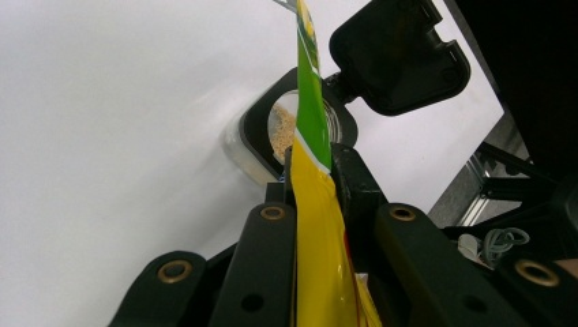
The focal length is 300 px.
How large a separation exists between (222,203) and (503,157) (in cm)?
142.5

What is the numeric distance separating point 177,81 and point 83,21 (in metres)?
0.078

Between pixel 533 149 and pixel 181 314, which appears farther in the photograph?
pixel 533 149

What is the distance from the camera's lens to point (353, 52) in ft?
0.644

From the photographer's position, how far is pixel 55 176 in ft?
0.706

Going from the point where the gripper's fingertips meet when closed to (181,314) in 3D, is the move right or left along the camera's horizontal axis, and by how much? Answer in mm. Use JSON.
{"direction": "left", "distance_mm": 28}

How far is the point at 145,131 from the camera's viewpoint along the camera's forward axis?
0.789 ft

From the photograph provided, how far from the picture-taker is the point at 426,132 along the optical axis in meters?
0.367

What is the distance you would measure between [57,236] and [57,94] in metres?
0.105

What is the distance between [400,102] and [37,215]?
26.9 centimetres

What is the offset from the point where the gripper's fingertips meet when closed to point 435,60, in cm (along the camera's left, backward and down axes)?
(-7.3, -5.6, -6.1)

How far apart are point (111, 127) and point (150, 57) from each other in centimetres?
6.5

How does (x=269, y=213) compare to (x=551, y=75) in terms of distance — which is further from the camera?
(x=551, y=75)

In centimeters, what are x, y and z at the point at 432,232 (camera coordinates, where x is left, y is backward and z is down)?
(-3.3, -6.7, 1.6)

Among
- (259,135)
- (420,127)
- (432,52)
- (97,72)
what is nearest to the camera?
(432,52)

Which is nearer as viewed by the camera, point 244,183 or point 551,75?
point 244,183

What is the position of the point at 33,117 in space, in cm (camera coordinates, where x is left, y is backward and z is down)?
(18.4, -21.1, -3.3)

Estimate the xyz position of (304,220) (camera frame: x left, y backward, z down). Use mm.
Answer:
(-4, -81, 15)

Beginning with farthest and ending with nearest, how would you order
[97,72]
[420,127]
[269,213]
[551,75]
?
1. [551,75]
2. [420,127]
3. [97,72]
4. [269,213]

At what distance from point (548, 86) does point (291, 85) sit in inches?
51.72

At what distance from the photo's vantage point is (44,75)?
0.214 m

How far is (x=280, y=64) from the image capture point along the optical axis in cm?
29.1

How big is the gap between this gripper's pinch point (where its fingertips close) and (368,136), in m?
0.236

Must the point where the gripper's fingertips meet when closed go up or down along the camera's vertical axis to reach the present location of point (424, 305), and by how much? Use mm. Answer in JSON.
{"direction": "down", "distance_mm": 23}

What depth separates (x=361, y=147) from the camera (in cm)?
32.8

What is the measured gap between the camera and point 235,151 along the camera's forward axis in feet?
0.843

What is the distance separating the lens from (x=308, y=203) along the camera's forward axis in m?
0.084
